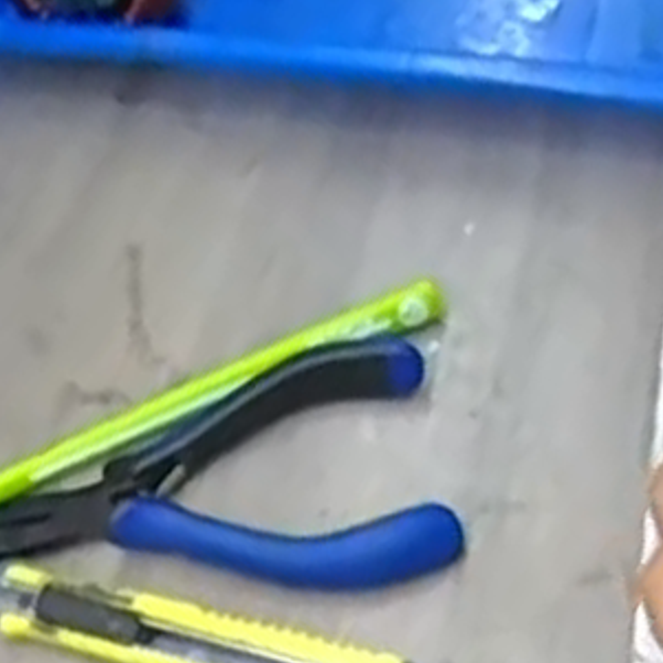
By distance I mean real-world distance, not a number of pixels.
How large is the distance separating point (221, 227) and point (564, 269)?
0.101 metres

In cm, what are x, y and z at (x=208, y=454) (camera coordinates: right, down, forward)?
(-3.2, 3.2, 40.3)

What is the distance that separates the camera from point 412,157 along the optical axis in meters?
0.454

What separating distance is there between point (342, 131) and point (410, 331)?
79 mm

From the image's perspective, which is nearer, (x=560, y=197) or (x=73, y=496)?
(x=73, y=496)

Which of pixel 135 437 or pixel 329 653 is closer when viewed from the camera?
pixel 329 653

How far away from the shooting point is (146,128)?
1.566 ft

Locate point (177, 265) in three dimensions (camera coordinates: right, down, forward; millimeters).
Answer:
(-45, -19, 444)

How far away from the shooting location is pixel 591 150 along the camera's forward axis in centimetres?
44.1

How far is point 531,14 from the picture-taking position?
47.9 cm

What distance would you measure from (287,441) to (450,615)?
0.064 meters

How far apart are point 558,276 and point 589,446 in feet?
0.176

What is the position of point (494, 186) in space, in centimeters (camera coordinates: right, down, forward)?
(4.8, -4.2, 44.5)

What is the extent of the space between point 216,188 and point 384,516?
127mm

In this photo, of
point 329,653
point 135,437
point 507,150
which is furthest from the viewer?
point 507,150

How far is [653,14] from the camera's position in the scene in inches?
18.53

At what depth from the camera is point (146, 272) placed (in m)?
0.445

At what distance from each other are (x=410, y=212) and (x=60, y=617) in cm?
15.2

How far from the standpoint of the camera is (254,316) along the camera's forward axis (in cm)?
43.0

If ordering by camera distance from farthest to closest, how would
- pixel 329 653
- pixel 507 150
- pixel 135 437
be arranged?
pixel 507 150 → pixel 135 437 → pixel 329 653

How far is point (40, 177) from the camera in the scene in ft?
1.545

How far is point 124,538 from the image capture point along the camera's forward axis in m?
0.384

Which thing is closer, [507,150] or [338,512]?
[338,512]
